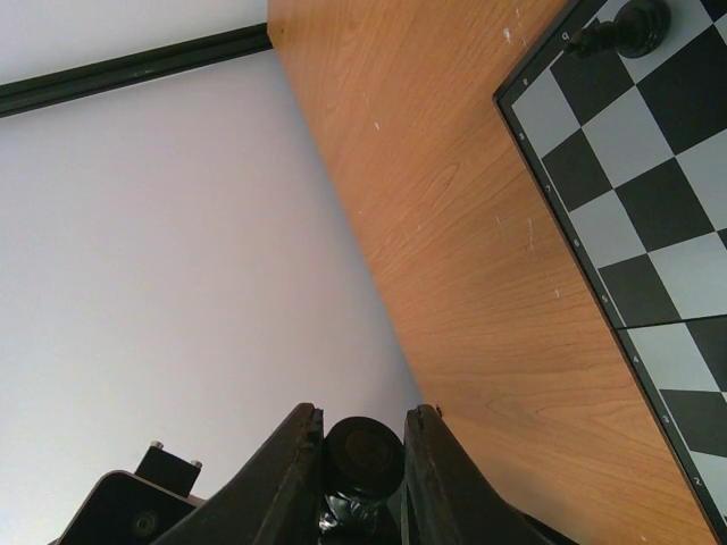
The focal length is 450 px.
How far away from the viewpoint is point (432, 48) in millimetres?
307

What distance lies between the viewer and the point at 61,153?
64.3 centimetres

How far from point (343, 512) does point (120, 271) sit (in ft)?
2.10

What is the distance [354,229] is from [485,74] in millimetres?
385

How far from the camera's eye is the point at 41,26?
1.832 ft

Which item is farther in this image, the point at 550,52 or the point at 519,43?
the point at 519,43

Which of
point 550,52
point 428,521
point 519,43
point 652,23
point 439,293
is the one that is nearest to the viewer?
point 428,521

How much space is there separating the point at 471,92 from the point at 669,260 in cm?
16.2

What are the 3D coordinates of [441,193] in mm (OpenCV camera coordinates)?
(65, -64, 372)

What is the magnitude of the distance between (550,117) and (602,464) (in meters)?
0.24

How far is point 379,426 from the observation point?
3.70 inches

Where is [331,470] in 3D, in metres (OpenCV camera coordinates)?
(-0.006, 0.039, 0.087)

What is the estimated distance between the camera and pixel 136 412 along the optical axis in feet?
1.98

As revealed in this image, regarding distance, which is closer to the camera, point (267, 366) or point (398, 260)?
point (398, 260)

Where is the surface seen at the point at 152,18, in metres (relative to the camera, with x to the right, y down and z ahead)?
(-0.295, -0.354, 0.618)

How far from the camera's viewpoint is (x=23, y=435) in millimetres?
573

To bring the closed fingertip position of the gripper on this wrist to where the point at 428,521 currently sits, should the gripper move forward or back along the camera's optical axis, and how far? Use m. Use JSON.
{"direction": "back", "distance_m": 0.032}

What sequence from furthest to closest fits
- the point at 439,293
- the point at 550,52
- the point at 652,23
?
the point at 439,293
the point at 550,52
the point at 652,23

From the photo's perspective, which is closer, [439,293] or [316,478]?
[316,478]

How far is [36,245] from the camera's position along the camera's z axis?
61.5 centimetres

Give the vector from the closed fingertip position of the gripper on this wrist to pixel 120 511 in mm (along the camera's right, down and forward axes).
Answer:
(-86, 52, 58)

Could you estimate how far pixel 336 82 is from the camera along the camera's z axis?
495 millimetres

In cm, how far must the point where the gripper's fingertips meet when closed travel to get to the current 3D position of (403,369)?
60.3

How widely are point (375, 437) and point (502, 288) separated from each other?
0.27 meters

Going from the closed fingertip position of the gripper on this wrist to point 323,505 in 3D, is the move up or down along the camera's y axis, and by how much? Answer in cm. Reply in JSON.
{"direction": "down", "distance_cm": 1.8}

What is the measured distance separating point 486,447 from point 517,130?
14.55 inches

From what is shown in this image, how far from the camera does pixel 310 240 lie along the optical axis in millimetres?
692
